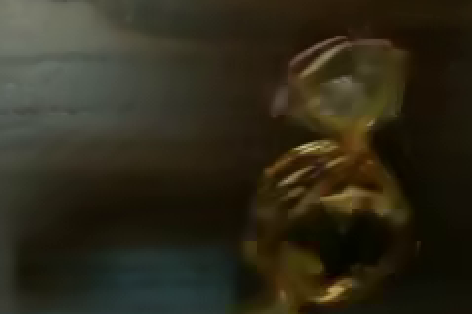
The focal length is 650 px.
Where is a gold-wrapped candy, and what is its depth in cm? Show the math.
Pixel: (330, 239)
Opposite edges: (255, 192), (408, 221)
Size in pixels = sqrt((408 - 255)^2 + (221 - 192)^2) = 156 px
Real size ≈ 2.4 cm
Distance from the camera = focal length * real size / size in pixels = 650 * 2.4 / 156 = 10.0 cm
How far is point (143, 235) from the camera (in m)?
0.10
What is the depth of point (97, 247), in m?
0.10
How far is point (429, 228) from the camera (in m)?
0.11
